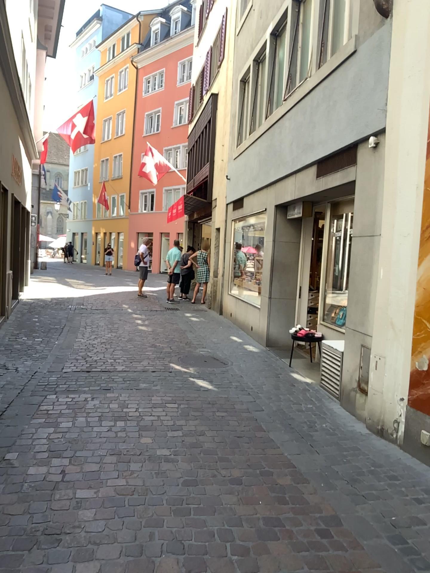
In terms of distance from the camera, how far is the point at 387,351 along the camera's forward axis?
3.86m

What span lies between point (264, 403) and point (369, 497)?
1822mm

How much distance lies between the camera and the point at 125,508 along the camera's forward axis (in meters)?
2.58

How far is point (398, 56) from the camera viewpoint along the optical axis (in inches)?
147

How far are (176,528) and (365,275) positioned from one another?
2856 millimetres

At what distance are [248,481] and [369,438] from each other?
52.8 inches

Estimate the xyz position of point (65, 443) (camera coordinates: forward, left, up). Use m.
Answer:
(3.40, 1.07, -1.12)

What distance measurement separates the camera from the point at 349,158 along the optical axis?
4910 mm

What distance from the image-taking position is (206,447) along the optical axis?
11.4 ft

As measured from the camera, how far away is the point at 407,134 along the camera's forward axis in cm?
368

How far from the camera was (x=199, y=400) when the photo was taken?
459 centimetres

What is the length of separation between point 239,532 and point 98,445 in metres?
1.36

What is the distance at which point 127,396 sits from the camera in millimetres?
4551

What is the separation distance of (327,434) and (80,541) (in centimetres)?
226

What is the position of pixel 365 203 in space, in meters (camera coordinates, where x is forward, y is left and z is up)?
(4.41, -1.37, 0.75)

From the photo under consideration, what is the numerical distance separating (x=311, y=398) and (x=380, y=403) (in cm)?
106

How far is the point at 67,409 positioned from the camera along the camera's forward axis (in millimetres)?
4086

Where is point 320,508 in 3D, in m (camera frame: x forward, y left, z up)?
(2.74, -0.60, -1.28)
